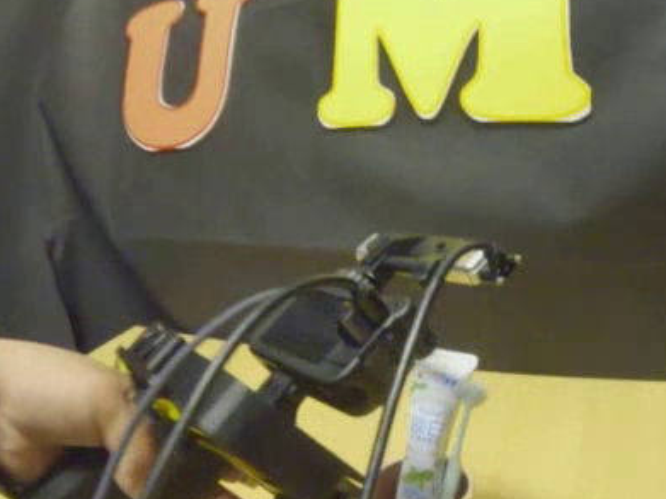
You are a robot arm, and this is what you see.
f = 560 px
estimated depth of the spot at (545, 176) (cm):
57
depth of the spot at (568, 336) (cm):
61
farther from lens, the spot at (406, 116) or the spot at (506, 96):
spot at (406, 116)
